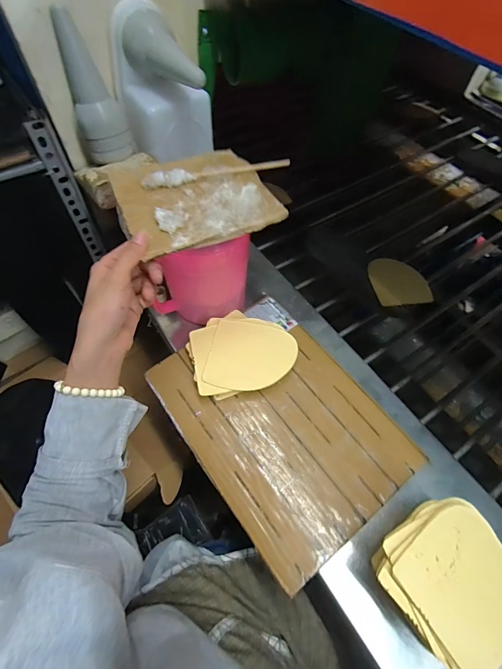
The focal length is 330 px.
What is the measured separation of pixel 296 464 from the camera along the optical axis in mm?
431

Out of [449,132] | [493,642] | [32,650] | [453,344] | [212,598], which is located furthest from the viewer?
[453,344]

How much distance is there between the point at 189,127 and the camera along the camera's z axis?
486 millimetres

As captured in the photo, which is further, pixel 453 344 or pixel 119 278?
pixel 453 344

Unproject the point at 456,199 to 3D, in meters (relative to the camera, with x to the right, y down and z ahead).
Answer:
(0.545, -0.360, 0.878)

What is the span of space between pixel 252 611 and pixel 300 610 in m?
0.068

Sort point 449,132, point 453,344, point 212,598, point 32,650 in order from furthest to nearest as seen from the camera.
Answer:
point 453,344 → point 449,132 → point 212,598 → point 32,650

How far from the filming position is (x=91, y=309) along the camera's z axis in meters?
0.316

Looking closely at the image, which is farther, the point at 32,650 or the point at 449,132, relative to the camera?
the point at 449,132

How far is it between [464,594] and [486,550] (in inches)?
1.91

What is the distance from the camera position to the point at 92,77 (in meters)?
0.444

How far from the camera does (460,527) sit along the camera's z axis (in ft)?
1.120

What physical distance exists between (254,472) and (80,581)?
0.258m

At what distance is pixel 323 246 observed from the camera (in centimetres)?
71.4

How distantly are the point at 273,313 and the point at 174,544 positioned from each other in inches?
14.98

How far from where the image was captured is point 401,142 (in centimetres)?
111.5

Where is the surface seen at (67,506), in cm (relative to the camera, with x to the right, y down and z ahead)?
(-17.0, 15.9, 30.6)

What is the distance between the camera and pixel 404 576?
32.0cm

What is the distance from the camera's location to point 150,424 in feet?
2.155

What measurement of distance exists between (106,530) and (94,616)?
0.136m

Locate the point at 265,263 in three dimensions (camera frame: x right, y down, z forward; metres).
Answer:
(0.028, -0.139, 0.646)

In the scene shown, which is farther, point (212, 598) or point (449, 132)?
point (449, 132)

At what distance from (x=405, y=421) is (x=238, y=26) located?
615 millimetres
